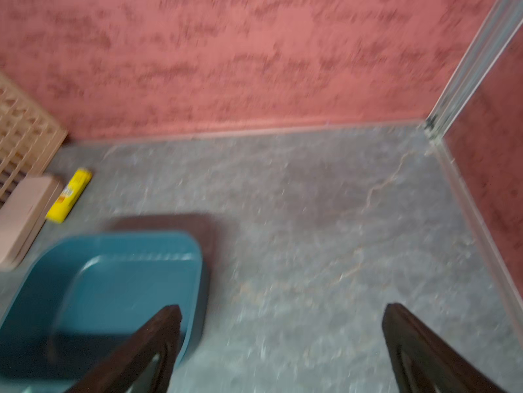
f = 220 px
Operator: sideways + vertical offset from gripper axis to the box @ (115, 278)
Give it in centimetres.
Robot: The gripper should go 26 cm to the left and 18 cm down.
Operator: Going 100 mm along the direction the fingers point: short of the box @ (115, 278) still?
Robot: yes
